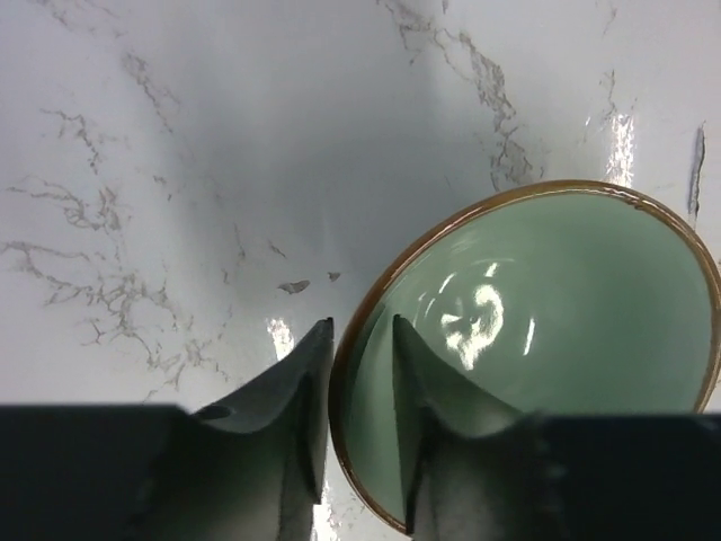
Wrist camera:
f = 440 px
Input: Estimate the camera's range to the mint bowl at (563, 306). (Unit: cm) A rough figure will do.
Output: 16 centimeters.
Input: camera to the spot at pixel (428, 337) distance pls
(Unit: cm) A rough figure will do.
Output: 17 centimeters.
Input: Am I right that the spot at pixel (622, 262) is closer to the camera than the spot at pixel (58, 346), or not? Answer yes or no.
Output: Yes.
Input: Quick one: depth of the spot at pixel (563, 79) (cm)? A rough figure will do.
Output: 16 centimeters.
